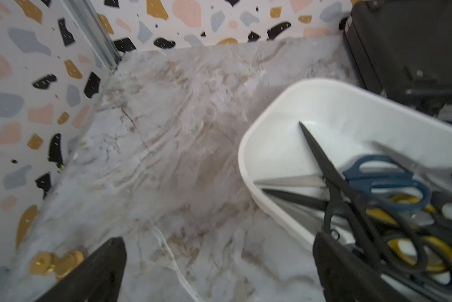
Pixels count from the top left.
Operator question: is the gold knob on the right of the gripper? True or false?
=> false
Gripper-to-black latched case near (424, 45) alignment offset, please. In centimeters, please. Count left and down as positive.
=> -24.8, -6.8
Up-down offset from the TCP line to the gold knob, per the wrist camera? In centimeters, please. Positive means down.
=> +8.1
